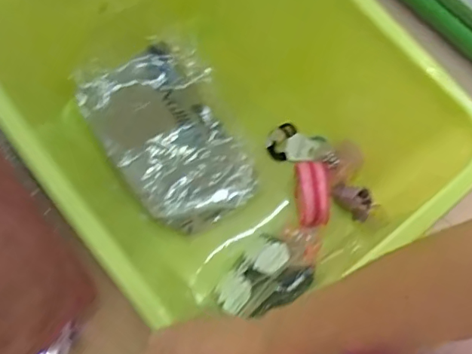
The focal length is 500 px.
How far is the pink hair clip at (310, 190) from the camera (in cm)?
74.3
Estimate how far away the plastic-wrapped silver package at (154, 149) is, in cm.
78.3
